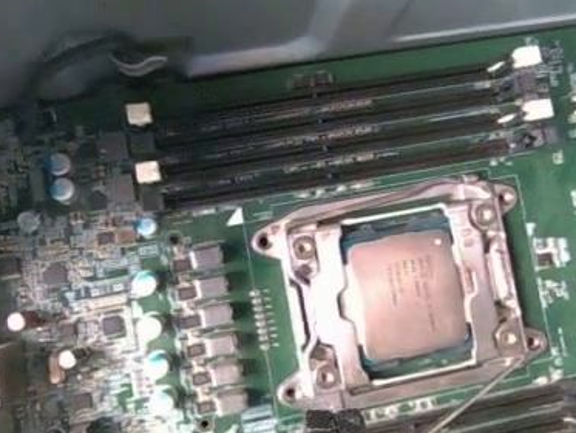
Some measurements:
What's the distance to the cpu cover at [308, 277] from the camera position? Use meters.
0.221
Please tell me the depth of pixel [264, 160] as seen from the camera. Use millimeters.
225
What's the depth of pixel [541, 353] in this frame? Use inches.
9.2
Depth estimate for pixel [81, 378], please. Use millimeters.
217
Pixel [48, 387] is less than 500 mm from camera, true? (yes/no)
Yes
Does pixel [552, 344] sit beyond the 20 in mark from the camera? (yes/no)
No
